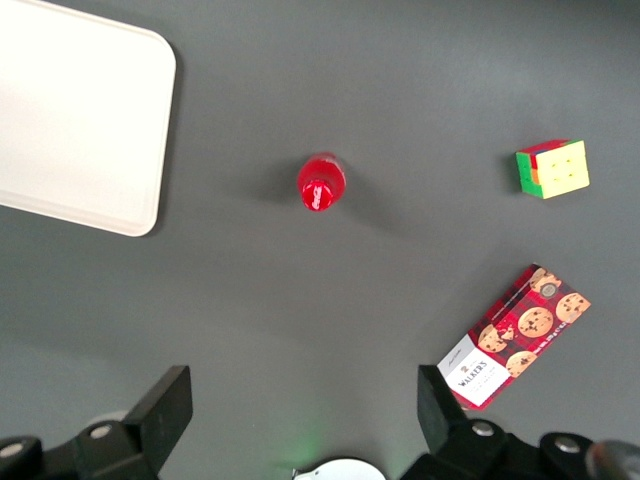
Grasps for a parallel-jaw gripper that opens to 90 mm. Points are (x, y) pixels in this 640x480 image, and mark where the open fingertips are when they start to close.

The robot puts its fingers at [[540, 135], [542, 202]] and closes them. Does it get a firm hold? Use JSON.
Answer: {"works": true}

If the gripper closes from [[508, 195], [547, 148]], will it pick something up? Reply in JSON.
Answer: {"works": false, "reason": "finger_hits_object"}

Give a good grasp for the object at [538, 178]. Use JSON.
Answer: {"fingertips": [[545, 134], [557, 197]]}

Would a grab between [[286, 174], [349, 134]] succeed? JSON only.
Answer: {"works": false, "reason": "slips"}

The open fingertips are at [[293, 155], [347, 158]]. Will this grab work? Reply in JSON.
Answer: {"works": false, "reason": "misses"}

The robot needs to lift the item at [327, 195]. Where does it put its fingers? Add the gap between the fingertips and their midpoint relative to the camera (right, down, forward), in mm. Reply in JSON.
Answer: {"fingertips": [[291, 179], [343, 185]], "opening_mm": 51, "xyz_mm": [-7, -57, 376]}

